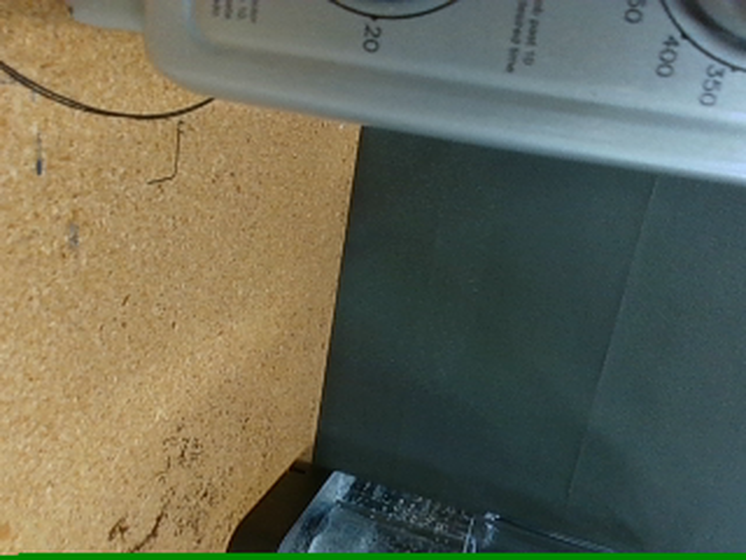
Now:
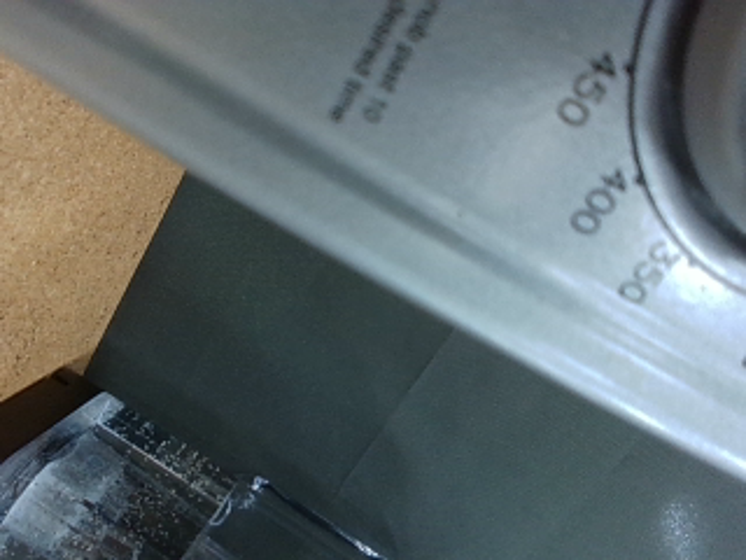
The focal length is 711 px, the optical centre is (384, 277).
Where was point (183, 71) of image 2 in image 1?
[425, 80]
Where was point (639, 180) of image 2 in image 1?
[684, 36]
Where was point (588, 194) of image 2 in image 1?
[660, 55]
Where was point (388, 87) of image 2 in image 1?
[531, 43]
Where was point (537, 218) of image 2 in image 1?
[637, 78]
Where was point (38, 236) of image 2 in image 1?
[257, 342]
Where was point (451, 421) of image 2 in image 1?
[647, 400]
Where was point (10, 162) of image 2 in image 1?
[229, 282]
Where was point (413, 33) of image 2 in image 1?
[536, 12]
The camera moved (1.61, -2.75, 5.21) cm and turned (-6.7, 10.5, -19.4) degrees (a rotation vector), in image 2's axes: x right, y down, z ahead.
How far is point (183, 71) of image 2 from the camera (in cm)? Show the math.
Same point in image 1: (425, 80)
Lens distortion: small
Without the rotation = (425, 80) rotated by (6.7, -10.5, 19.4) degrees = (376, -7)
Parallax in x = 376 - 183 = 193 px
Pixels from centre = 376 - 384 = -8 px
Depth = (focal length * move right - pixels from centre * move ahead) / parallax = (711 * 1.61 - (-8) * 5.21) / 193 = (1144.71 - (-41.68)) / 193 = 1186.39 / 193 = 6.1 cm
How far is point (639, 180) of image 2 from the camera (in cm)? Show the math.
Same point in image 1: (684, 36)
Lens distortion: small
Without the rotation = (684, 36) rotated by (6.7, -10.5, 19.4) degrees = (623, 51)
Parallax in y = 51 - 180 = -129 px
Pixels from centre = 51 - 277 = -226 px
Depth = (focal length * move down - pixels from centre * move ahead) / parallax = (711 * (-2.75) - (-226) * 5.21) / (-129) = (-1955.25 - (-1177.46)) / (-129) = -777.79 / (-129) = 6.0 cm
